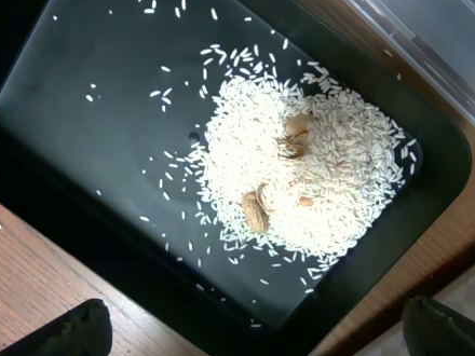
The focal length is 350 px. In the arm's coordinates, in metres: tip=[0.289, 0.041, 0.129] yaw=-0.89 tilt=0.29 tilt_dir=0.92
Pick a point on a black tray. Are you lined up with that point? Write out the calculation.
Black tray: at (46, 147)
Spot straight below the gripper: (267, 209)
Gap right in the picture ≈ -0.153 m
Gap up in the picture ≈ 0.037 m
Picture right, in the arm's axes = (cos(yaw), sin(yaw)) = (cos(-0.89), sin(-0.89)) = (0.629, -0.777)
Picture up, in the arm's axes = (-sin(yaw), cos(yaw)) = (0.777, 0.629)
Move = gap right * picture right + gap up * picture up = -0.153 * (0.629, -0.777) + 0.037 * (0.777, 0.629) = (-0.067, 0.142) m
Target = tip + move = (0.289, 0.041) + (-0.067, 0.142) = (0.222, 0.183) m
Distance to move = sqrt((-0.067)^2 + 0.142^2) = 0.157 m
Lined up (within 0.02 m)? 0.157 >= 0.02, so no
